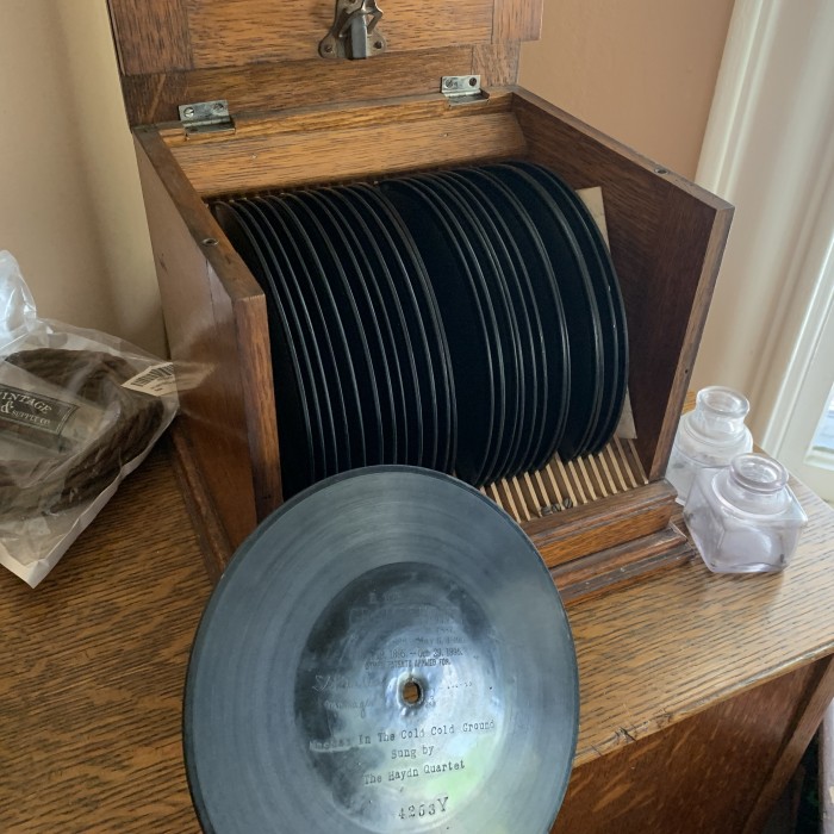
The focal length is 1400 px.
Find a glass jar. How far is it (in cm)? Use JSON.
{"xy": [745, 516], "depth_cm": 76.6}
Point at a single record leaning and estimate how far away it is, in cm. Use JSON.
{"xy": [384, 670], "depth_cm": 62.8}
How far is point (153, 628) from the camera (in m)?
0.73
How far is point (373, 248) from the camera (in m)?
0.71
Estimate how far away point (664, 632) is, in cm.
74.2
